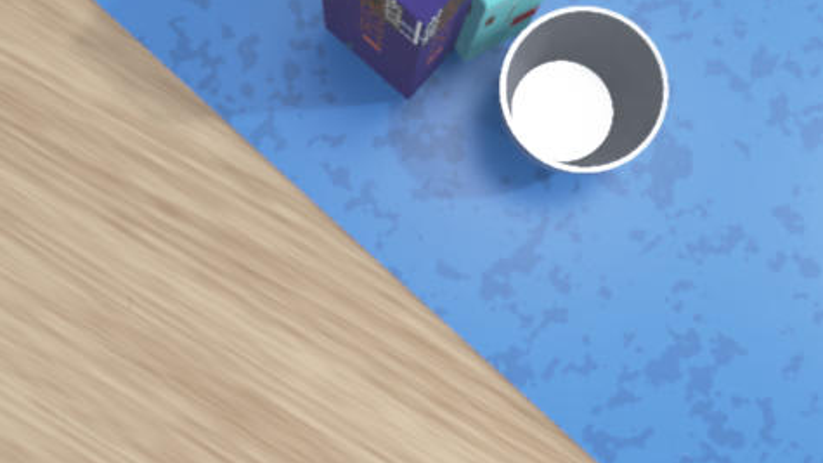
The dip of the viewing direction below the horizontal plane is 85 degrees.
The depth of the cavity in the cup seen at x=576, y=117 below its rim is 39 millimetres.
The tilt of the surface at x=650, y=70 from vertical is 5 degrees.
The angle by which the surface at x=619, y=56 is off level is 77 degrees.
